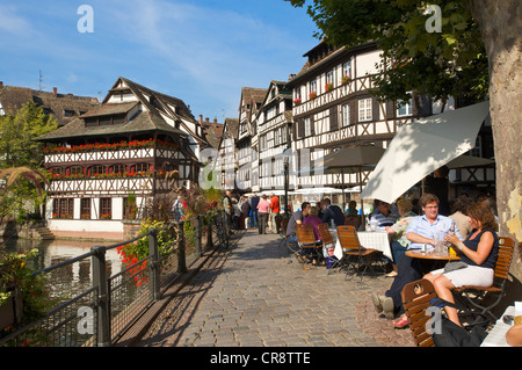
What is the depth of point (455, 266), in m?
4.410
